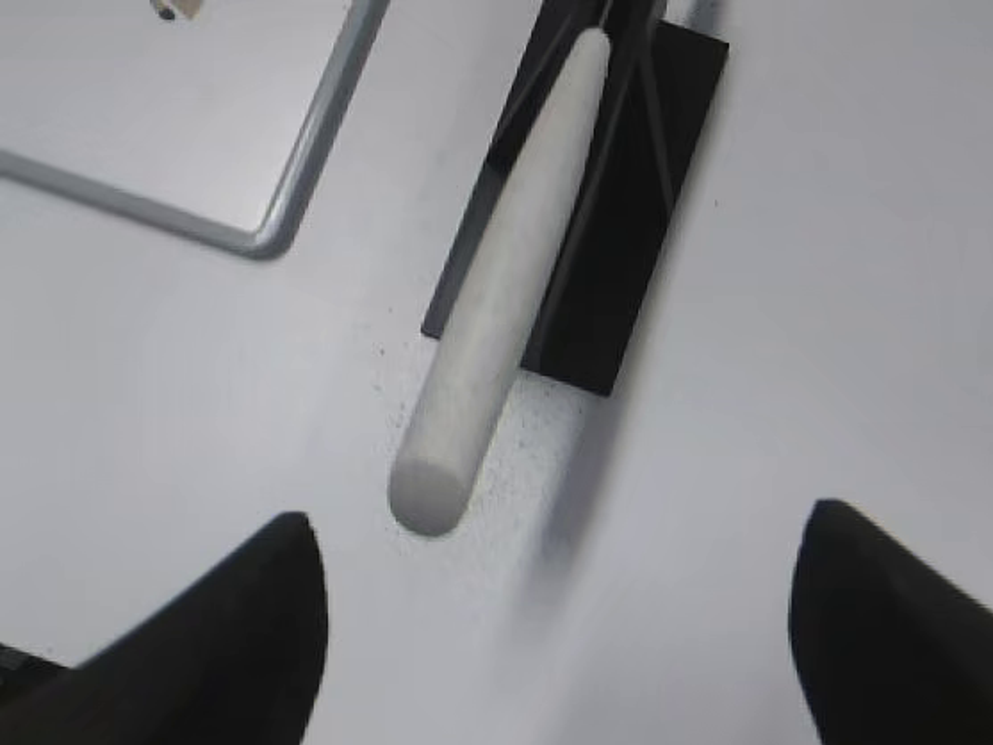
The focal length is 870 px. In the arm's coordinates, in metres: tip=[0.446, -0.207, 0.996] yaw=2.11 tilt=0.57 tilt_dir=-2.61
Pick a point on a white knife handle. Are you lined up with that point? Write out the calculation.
White knife handle: at (473, 373)
Spot straight below the gripper: (556, 539)
Error right in the image ≈ -0.019 m
Error up in the image ≈ 0.040 m
Image right, in the arm's axes = (cos(yaw), sin(yaw)) = (cos(2.11), sin(2.11)) = (-0.513, 0.858)
Image up, in the arm's axes = (-sin(yaw), cos(yaw)) = (-0.858, -0.513)
Move = error right × image right + error up × image up = -0.019 × (-0.513, 0.858) + 0.040 × (-0.858, -0.513) = (-0.025, -0.037) m
Goal = tip + move = (0.446, -0.207) + (-0.025, -0.037) = (0.421, -0.244) m
Length of the move = √((-0.025)² + (-0.037)²) = 0.045 m
Lined up (within 0.02 m)? 0.045 ≥ 0.02, so no
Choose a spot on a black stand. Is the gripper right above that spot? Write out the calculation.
Black stand: at (615, 257)
Spot straight below the gripper: (556, 539)
Error right in the image ≈ 0.025 m
Error up in the image ≈ 0.110 m
Image right, in the arm's axes = (cos(yaw), sin(yaw)) = (cos(2.11), sin(2.11)) = (-0.513, 0.858)
Image up, in the arm's axes = (-sin(yaw), cos(yaw)) = (-0.858, -0.513)
Move = error right × image right + error up × image up = 0.025 × (-0.513, 0.858) + 0.110 × (-0.858, -0.513) = (-0.107, -0.035) m
Goal = tip + move = (0.446, -0.207) + (-0.107, -0.035) = (0.339, -0.242) m
Length of the move = √((-0.107)² + (-0.035)²) = 0.113 m
Lined up (within 0.02 m)? 0.113 ≥ 0.02, so no
